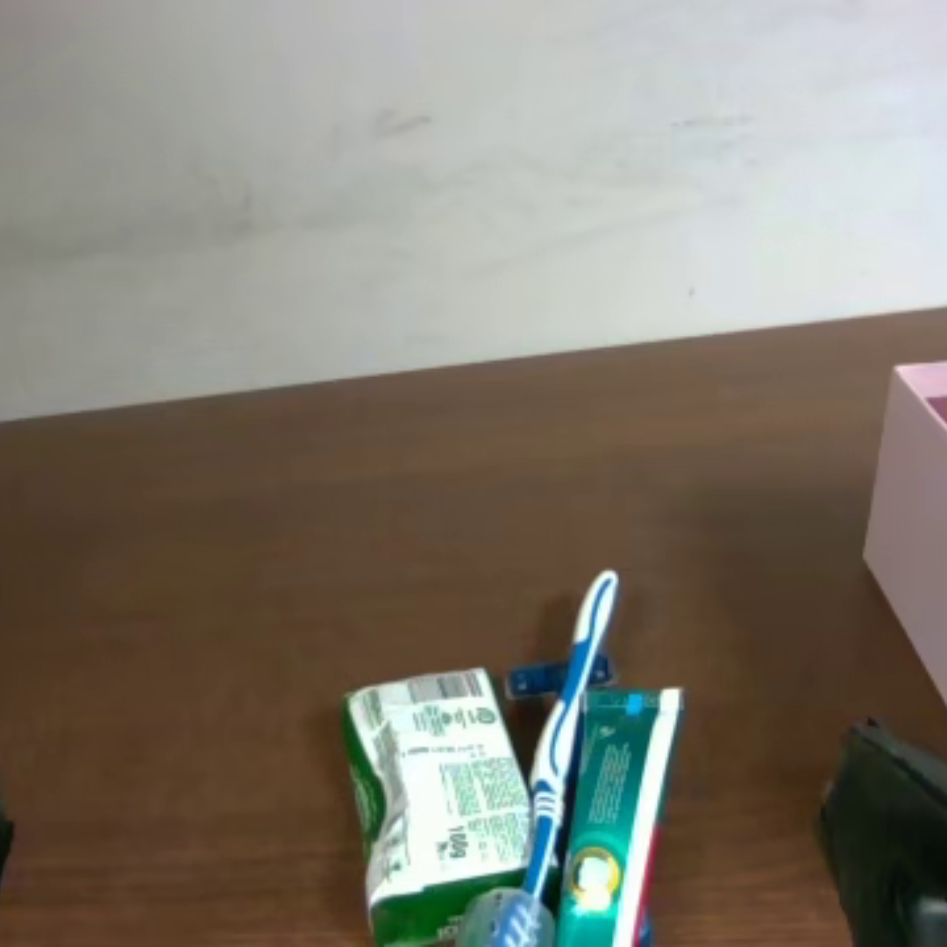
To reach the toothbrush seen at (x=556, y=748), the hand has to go right.
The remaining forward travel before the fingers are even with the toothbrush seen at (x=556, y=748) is one hundred forty-one millimetres.
